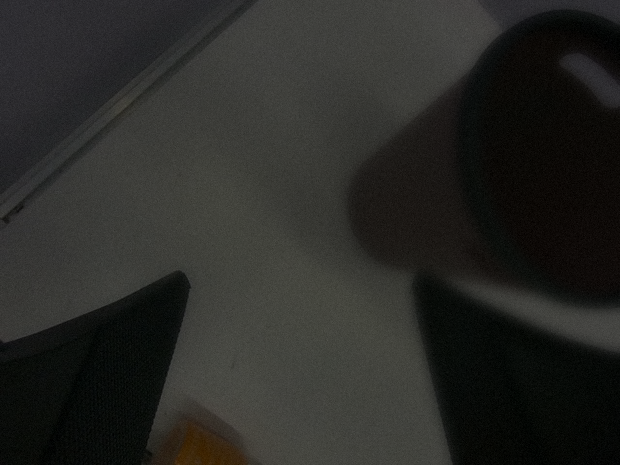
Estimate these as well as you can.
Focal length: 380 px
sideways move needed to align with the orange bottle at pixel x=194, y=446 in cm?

Left: 10.4cm

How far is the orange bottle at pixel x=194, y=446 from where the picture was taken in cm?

34.3cm

